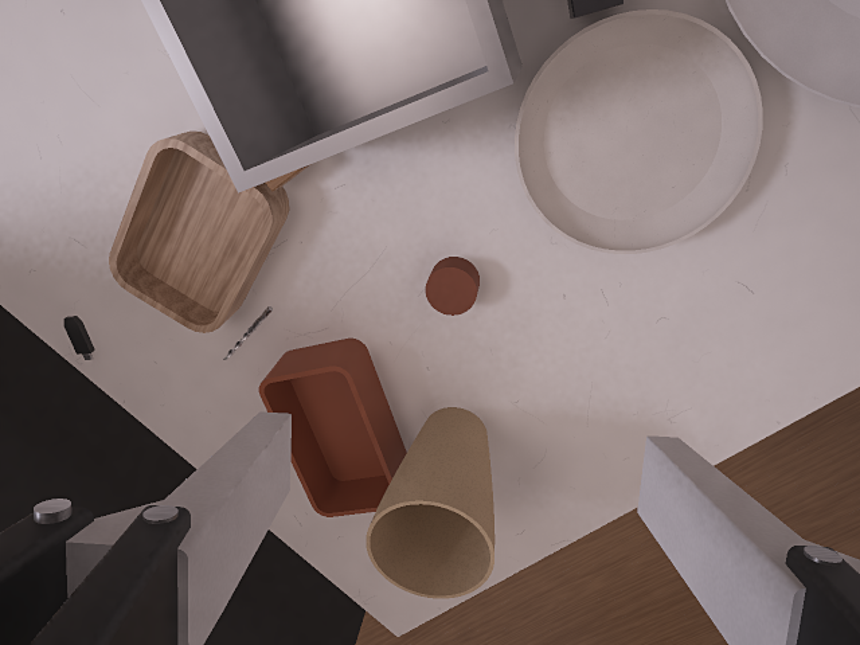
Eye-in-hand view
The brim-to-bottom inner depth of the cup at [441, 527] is 122 millimetres.
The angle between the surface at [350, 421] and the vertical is 90 degrees.
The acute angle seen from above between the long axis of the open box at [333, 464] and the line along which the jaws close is 70 degrees.
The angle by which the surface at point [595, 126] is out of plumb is 90 degrees.
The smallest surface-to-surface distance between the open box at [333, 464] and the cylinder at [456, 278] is 74 millimetres.
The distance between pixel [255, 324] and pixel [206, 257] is 64 millimetres.
